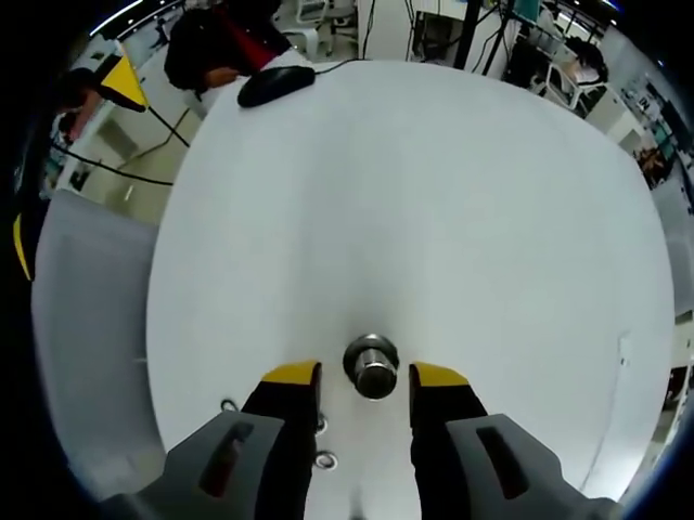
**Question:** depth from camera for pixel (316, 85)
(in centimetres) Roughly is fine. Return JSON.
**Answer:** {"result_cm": 23}

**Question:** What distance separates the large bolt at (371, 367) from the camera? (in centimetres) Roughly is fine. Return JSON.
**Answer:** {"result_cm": 9}

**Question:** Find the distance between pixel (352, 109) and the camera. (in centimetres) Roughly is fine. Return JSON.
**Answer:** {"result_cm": 21}

